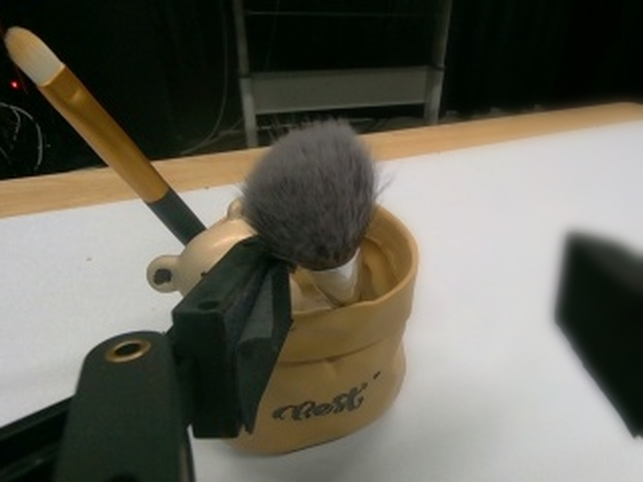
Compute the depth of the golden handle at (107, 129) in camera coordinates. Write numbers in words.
nine centimetres

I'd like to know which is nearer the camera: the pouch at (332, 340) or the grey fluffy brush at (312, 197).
the grey fluffy brush

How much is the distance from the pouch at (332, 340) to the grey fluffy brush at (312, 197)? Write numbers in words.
seven centimetres

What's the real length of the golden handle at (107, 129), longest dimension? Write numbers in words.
six centimetres

